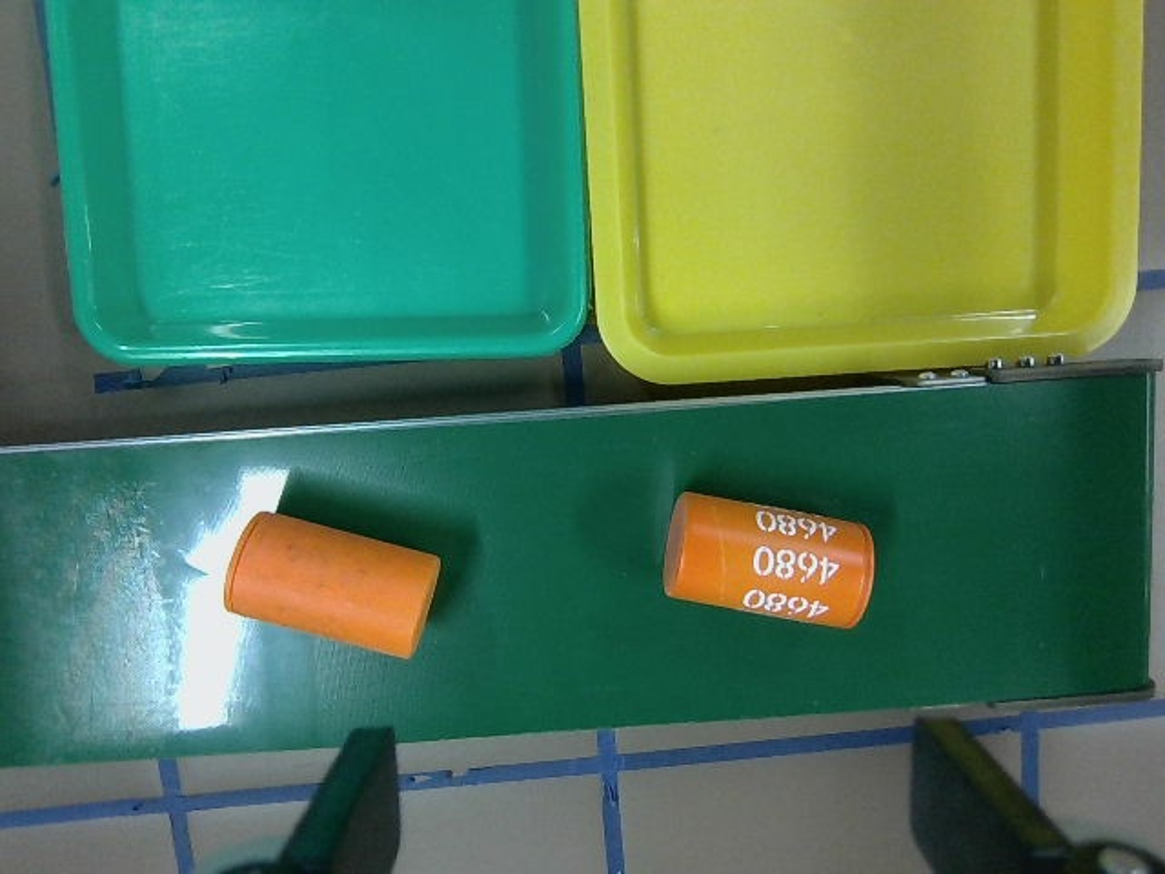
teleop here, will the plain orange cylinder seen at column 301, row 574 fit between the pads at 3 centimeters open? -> No.
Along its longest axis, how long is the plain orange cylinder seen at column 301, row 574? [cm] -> ~8.7 centimeters.
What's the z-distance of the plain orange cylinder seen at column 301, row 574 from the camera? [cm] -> ~36.6 centimeters.
